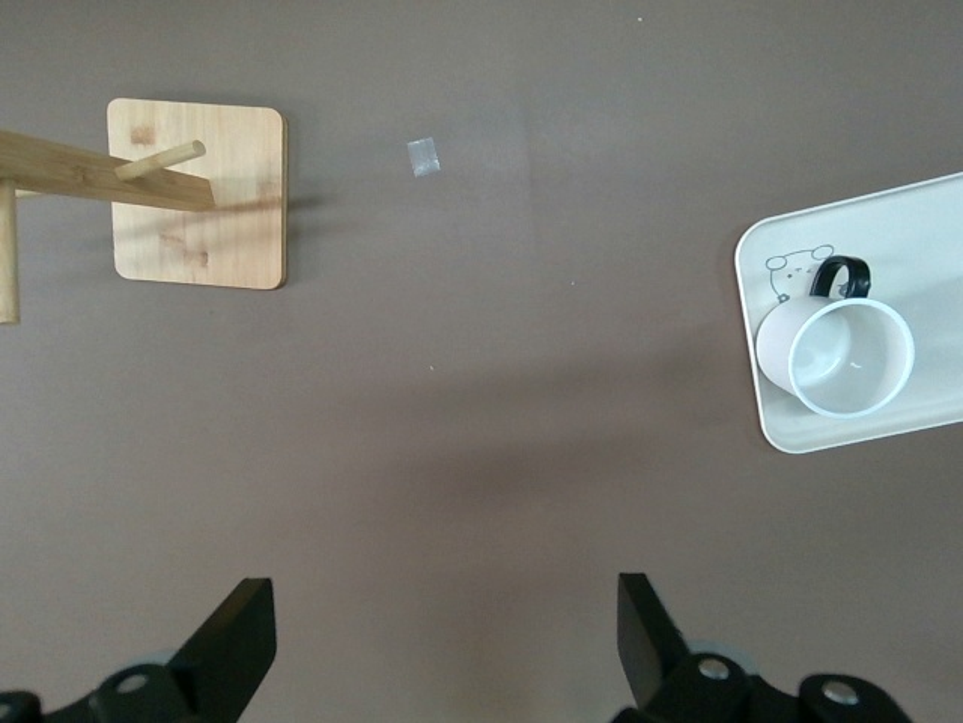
For someone looking through this camera's viewfinder, is the tray near <905, 229> on their left or right?
Answer:
right
The cup sits toward which compass direction, east or west, if this photo was taken with the camera level and looking south?
Answer:
west
Taking max over x of the image's centre point and the cup, which would be picked, the object or the centre?
Answer:
the object
